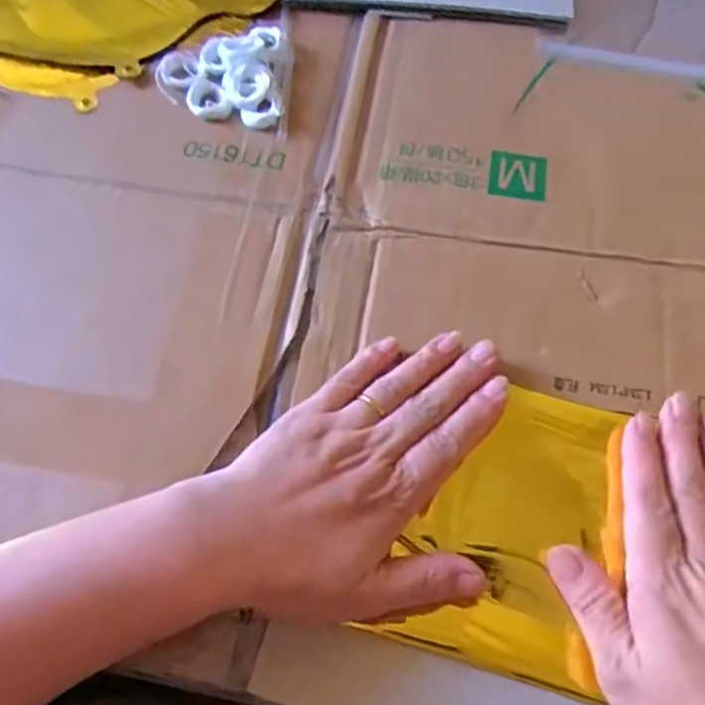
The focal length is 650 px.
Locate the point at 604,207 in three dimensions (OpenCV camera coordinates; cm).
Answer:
(14.5, -8.4, 37.3)

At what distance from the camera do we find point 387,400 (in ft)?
1.02

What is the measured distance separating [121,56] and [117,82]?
0.061 ft

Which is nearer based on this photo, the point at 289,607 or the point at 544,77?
the point at 289,607

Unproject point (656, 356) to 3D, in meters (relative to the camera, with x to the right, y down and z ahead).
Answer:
(0.158, 0.002, 0.335)

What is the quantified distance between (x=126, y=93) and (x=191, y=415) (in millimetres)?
237

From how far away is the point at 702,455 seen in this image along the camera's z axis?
30.0 centimetres

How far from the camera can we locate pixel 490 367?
12.65 inches

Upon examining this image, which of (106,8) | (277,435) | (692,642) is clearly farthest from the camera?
(106,8)

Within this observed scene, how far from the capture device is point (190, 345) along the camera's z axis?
1.131 ft

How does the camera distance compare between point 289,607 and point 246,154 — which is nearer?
point 289,607

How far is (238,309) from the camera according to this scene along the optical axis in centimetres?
35.4

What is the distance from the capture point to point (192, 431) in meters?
0.32

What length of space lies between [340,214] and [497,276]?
97 mm

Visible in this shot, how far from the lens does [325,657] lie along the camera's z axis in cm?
29.0

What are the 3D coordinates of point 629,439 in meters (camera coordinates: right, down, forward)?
(0.130, 0.041, 0.304)

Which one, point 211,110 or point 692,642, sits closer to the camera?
point 692,642

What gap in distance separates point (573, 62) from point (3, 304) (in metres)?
0.38

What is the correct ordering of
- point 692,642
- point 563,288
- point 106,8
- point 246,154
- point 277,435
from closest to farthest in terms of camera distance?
point 692,642
point 277,435
point 563,288
point 246,154
point 106,8

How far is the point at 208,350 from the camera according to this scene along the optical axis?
13.54 inches

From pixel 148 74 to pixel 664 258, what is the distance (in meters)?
0.34

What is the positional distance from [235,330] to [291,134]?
13.9 cm

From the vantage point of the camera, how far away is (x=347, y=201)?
381 millimetres
